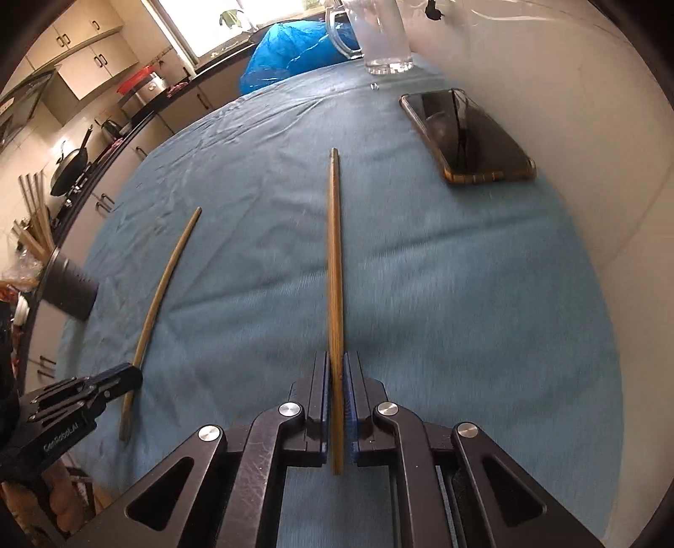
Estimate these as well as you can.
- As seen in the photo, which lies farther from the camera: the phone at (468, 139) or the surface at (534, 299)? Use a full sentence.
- Between the phone at (468, 139) and the surface at (534, 299), the greater distance from the camera belongs to the phone at (468, 139).
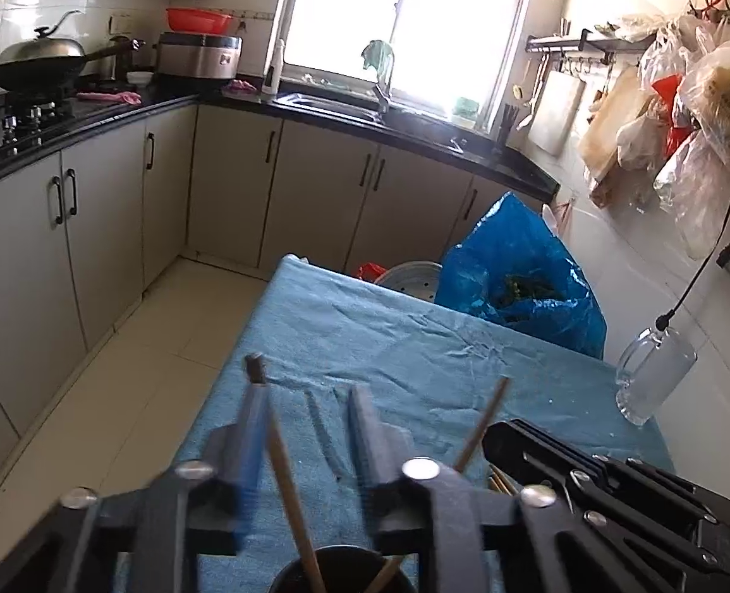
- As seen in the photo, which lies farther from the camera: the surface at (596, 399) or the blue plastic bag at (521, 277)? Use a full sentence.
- Between the surface at (596, 399) and the blue plastic bag at (521, 277), the greater distance from the camera belongs to the blue plastic bag at (521, 277).
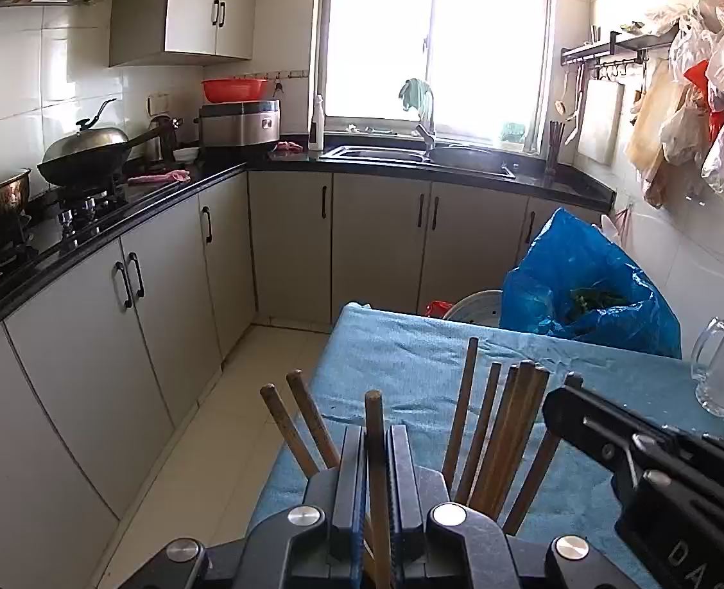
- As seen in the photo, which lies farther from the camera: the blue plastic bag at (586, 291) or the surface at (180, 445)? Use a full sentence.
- Between the blue plastic bag at (586, 291) and the surface at (180, 445), the greater distance from the camera belongs to the surface at (180, 445).
